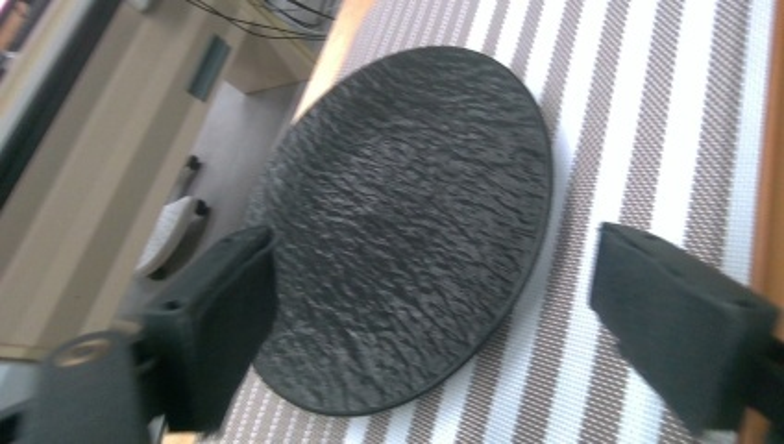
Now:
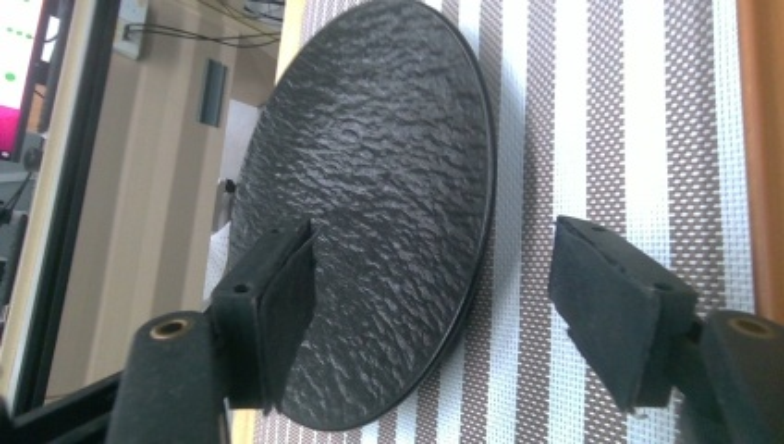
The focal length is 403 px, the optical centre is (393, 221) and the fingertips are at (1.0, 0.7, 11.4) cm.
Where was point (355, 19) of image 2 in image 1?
[430, 57]
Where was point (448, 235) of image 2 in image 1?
[488, 262]
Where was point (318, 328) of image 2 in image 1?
[326, 319]
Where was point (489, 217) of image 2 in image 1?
[536, 253]
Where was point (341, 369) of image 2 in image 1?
[348, 360]
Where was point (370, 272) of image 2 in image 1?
[395, 279]
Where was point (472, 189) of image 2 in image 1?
[522, 229]
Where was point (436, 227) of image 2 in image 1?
[475, 253]
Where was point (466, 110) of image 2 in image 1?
[527, 163]
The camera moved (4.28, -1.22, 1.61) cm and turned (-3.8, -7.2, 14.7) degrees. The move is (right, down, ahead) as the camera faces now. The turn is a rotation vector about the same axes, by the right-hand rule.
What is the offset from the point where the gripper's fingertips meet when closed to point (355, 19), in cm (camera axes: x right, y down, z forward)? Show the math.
Same point in image 1: (430, 57)
Lens distortion: small
Corrected for the turn = (430, 57) rotated by (3.8, 7.2, -14.7) degrees = (435, 12)
Parallax in x = 435 - 355 = 80 px
Pixels from centre = 435 - 393 = 42 px
Depth = (focal length * move right - pixels from centre * move ahead) / parallax = (403 * 4.28 - 42 * 1.61) / 80 = (1724.84 - 67.62) / 80 = 1657.22 / 80 = 20.7 cm
Right of the camera = (x - centre x) * depth / focal length = (355 - 393) * 20.7 / 403 = -2.0 cm
Down from the camera = (y - centre y) * depth / focal length = (19 - 221) * 20.7 / 403 = -10.4 cm
From the fingertips = (right, down, depth) - fingertips = (-2.0, -10.4, 20.7) - (1.0, 0.7, 11.4) = (-3.0, -11.1, 9.3) cm
Between the fingers? no
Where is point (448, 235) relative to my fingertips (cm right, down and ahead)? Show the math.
Same point in image 1: (488, 262)
Lens distortion: small
Corrected for the turn = (488, 262) rotated by (3.8, 7.2, -14.7) degrees = (547, 204)
Parallax in x = 547 - 448 = 99 px
Pixels from centre = 547 - 393 = 154 px
Depth = (focal length * move right - pixels from centre * move ahead) / parallax = (403 * 4.28 - 154 * 1.61) / 99 = (1724.84 - 247.94) / 99 = 1476.9 / 99 = 14.9 cm
Right of the camera = (x - centre x) * depth / focal length = (448 - 393) * 14.9 / 403 = 2.0 cm
Down from the camera = (y - centre y) * depth / focal length = (235 - 221) * 14.9 / 403 = 0.5 cm
From the fingertips = (right, down, depth) - fingertips = (2.0, 0.5, 14.9) - (1.0, 0.7, 11.4) = (1.0, -0.2, 3.5) cm
Between the fingers? no
